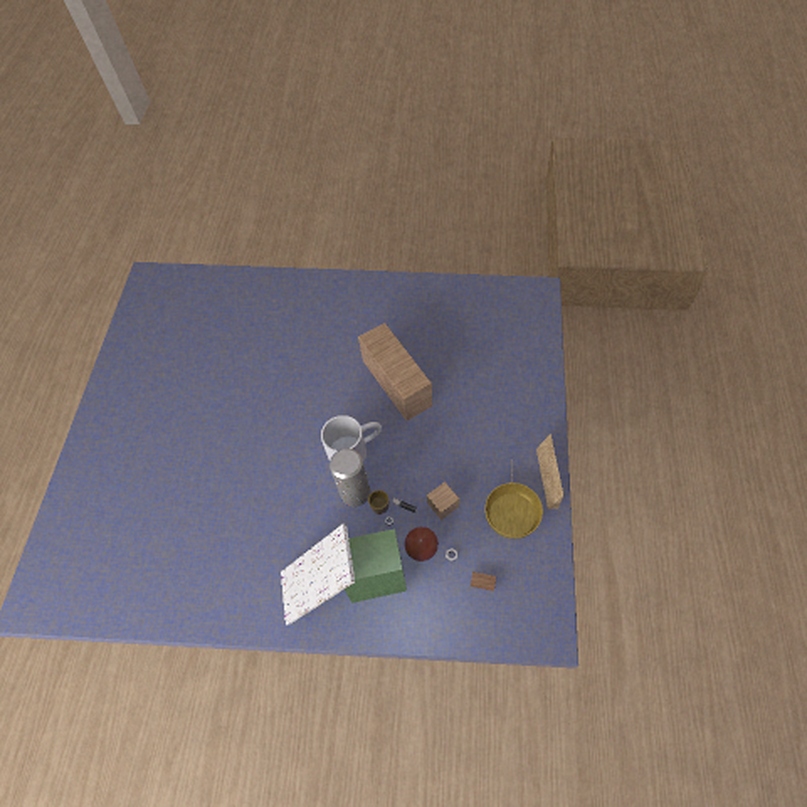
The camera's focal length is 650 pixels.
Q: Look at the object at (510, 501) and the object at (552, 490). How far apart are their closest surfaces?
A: 0.8 inches
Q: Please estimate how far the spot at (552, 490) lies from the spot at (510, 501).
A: 3.0 inches
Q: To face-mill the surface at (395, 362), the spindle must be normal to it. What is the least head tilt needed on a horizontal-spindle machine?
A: 90°
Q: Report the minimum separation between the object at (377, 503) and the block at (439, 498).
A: 2.6 inches
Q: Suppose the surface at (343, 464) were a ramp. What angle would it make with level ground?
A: 2°
